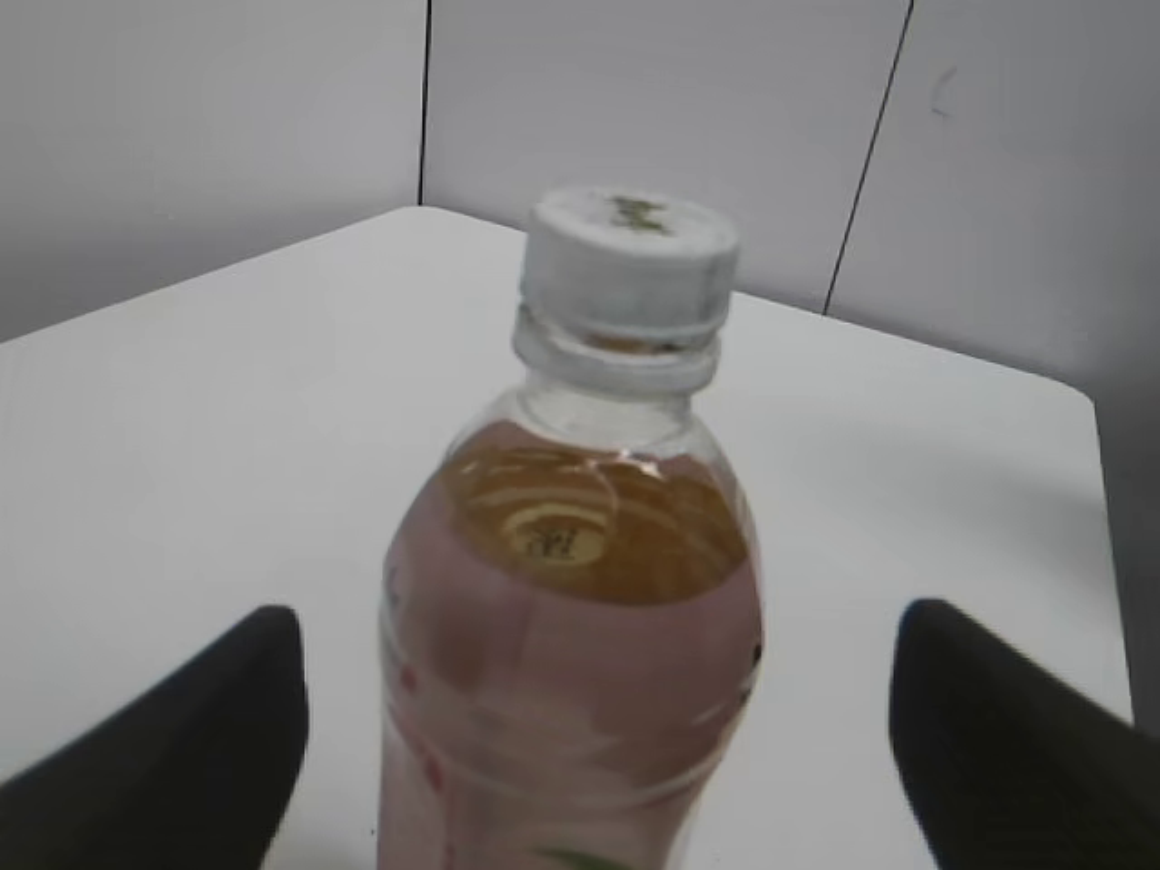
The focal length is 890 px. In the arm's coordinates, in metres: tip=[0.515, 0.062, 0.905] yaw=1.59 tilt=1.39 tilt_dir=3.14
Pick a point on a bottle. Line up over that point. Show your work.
Bottle: at (571, 673)
Spot straight below the gripper: (599, 668)
Gap right in the picture ≈ -0.004 m
Gap up in the picture ≈ -0.008 m
Picture right, in the arm's axes = (cos(yaw), sin(yaw)) = (cos(1.59), sin(1.59)) = (-0.019, 1.000)
Picture up, in the arm's axes = (-sin(yaw), cos(yaw)) = (-1.000, -0.019)
Move = gap right · picture right + gap up · picture up = -0.004 · (-0.019, 1.000) + (-0.008) · (-1.000, -0.019) = (0.008, -0.004) m
New position = tip + move = (0.515, 0.062) + (0.008, -0.004) = (0.523, 0.058) m
Distance to move = √(0.008² + (-0.004)²) = 0.009 m
Lined up to begin with (within 0.02 m)? 0.009 < 0.02, so yes
